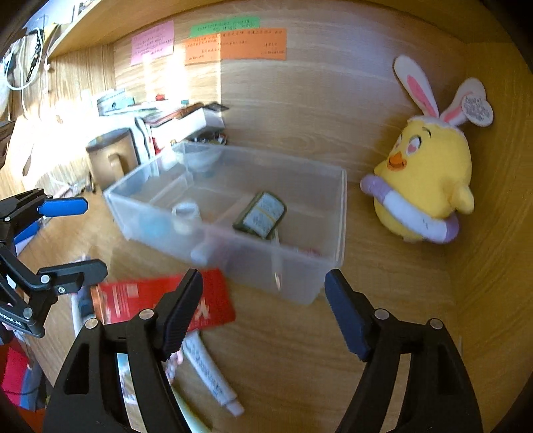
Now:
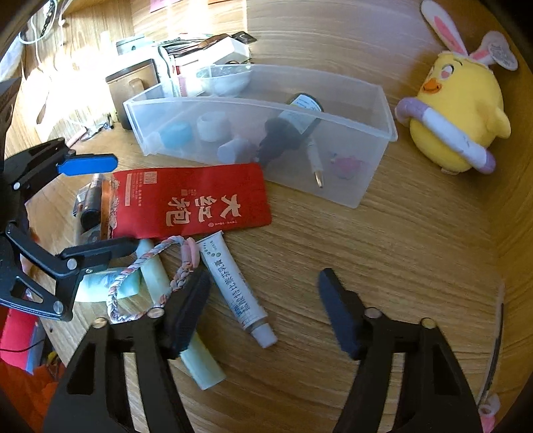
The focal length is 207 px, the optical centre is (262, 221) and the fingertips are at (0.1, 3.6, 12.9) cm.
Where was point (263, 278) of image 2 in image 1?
[233, 367]
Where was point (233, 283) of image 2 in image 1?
[210, 375]
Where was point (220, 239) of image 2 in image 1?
[197, 339]
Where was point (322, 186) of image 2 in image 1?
[280, 287]
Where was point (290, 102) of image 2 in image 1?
[254, 203]
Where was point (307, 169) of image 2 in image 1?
[268, 270]
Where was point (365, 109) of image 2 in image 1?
[327, 201]
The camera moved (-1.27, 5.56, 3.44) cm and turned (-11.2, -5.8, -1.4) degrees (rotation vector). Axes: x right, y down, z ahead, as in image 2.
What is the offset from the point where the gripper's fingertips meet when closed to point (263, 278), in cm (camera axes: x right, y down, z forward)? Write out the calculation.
Same point in image 1: (233, 367)
Lens distortion: too large to triangulate
Depth by eye: about 12.8 cm
Right of the camera = (x - centre x) * depth / focal length = (263 - 262) * 12.8 / 207 = 0.1 cm
Down from the camera = (y - centre y) * depth / focal length = (278 - 221) * 12.8 / 207 = 3.5 cm
From the fingertips = (right, down, depth) - fingertips = (0.1, 3.5, 12.8) - (0.1, 3.6, 12.9) = (0.0, -0.1, -0.1) cm
Would the fingertips close on that exact spot? yes
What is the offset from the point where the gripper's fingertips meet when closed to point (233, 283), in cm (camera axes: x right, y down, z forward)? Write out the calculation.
Same point in image 1: (210, 375)
Lens distortion: too large to triangulate
Depth by eye: about 11.1 cm
Right of the camera: about -1.7 cm
Down from the camera: about 3.5 cm
From the fingertips = (right, down, depth) - fingertips = (-1.7, 3.5, 11.1) - (0.1, 3.6, 12.9) = (-1.8, -0.1, -1.8) cm
Would the fingertips close on that exact spot? yes
